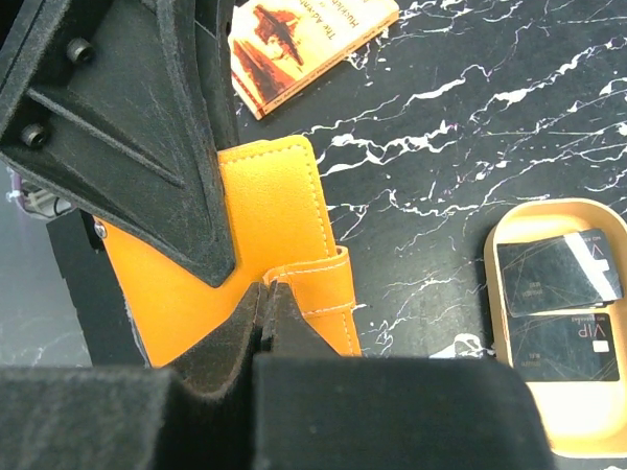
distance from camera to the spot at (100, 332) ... 429 millimeters
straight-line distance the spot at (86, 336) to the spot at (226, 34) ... 378 millimeters
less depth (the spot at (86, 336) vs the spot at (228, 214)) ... The spot at (228, 214)
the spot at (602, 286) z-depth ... 358 millimeters
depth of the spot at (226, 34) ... 152 millimeters
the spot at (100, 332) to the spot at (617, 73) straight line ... 541 millimeters
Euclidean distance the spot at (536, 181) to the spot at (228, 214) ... 351 millimeters
